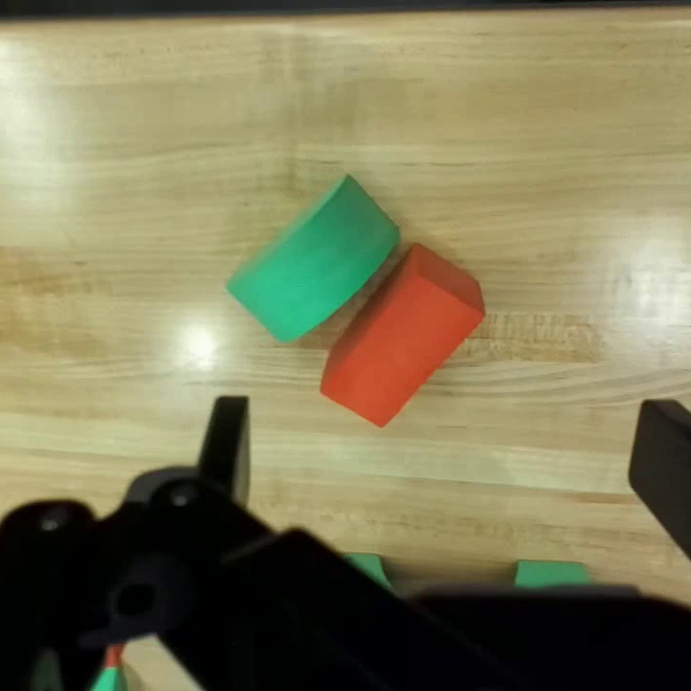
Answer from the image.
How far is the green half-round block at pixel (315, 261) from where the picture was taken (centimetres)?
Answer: 29.8 cm
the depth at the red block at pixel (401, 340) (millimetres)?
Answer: 311 mm
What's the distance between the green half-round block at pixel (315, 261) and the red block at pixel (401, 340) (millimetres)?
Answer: 52 mm
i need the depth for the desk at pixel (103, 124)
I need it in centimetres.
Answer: 32.2 cm
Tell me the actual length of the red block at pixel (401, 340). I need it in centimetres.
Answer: 8.2 cm
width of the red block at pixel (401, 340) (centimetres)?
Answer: 4.4 cm
